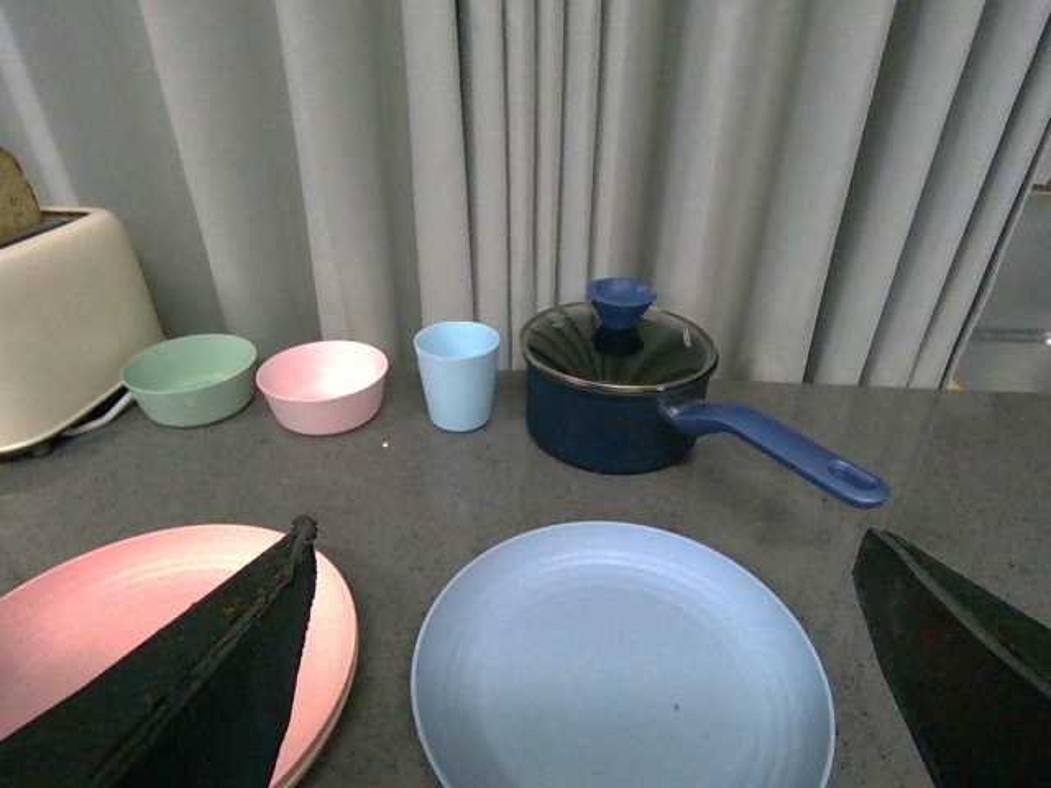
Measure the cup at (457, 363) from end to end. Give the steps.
Physical size ≈ 10.7 cm
Edges: (457, 322), (457, 430)
Apparent size = 430 - 322 = 108 px
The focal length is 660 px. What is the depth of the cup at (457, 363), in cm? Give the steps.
Depth = focal length · physical size / apparent size = 660 · 10.7 / 108 = 65.4 cm
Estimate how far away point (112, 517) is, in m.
0.498
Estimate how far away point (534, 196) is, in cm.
60.8
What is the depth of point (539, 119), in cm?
57.0
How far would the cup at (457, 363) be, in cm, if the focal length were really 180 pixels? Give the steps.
Depth = focal length · physical size / apparent size = 180 · 10.7 / 108 = 17.8 cm
